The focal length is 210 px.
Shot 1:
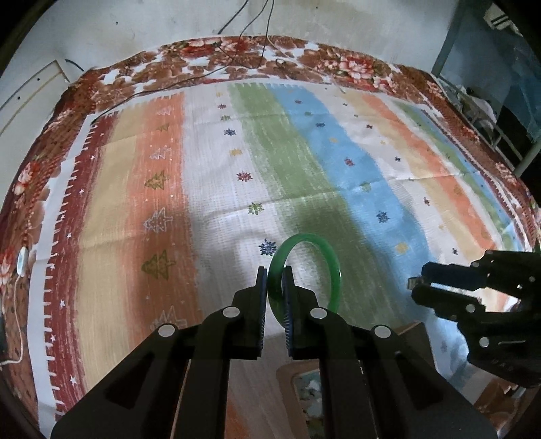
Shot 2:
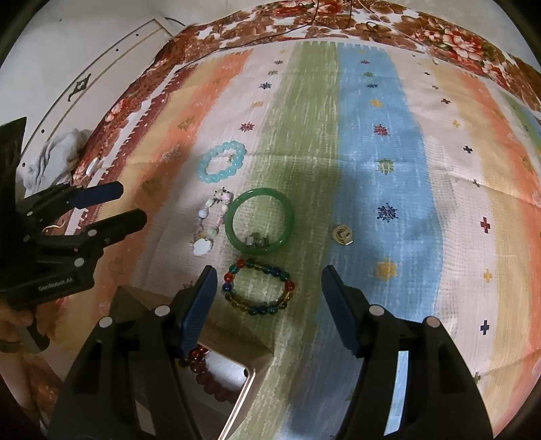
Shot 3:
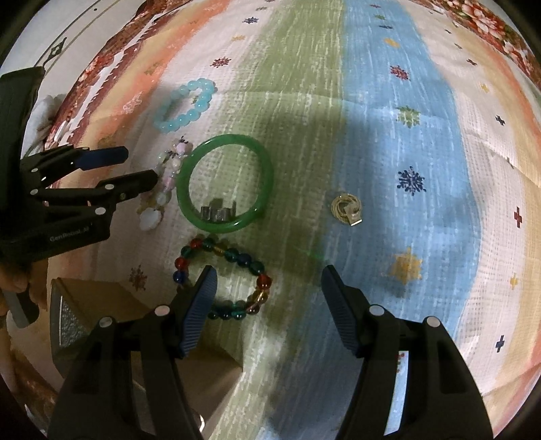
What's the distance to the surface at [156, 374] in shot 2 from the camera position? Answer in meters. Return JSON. {"result_m": 0.042}
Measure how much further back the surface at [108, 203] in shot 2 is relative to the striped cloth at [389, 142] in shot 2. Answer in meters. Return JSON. {"result_m": 0.087}
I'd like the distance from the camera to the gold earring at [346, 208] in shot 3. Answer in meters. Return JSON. {"result_m": 0.125}
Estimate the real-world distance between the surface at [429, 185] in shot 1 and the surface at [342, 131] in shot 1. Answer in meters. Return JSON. {"result_m": 0.237}
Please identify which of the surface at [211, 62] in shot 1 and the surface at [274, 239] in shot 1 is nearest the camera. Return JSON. {"result": "surface at [274, 239] in shot 1"}
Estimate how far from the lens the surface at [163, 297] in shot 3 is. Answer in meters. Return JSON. {"result_m": 0.138}
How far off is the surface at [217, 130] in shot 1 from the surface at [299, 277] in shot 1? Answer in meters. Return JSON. {"result_m": 0.301}
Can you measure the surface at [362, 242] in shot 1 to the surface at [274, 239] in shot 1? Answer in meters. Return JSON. {"result_m": 0.123}
